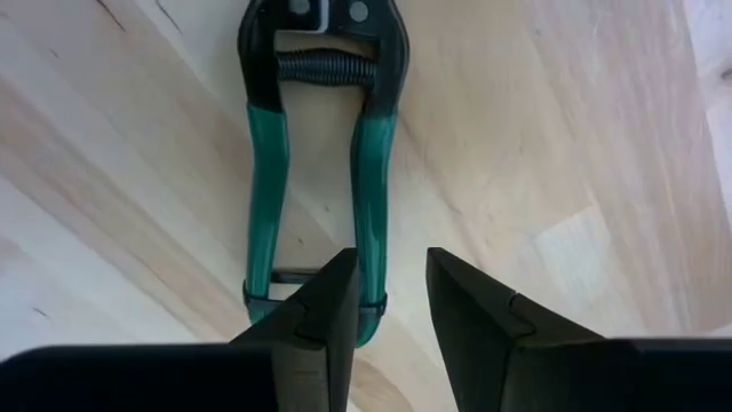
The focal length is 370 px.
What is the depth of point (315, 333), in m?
0.061
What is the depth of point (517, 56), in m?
0.114
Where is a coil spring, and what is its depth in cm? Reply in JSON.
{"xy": [316, 66], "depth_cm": 10.6}
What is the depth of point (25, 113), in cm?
11.1
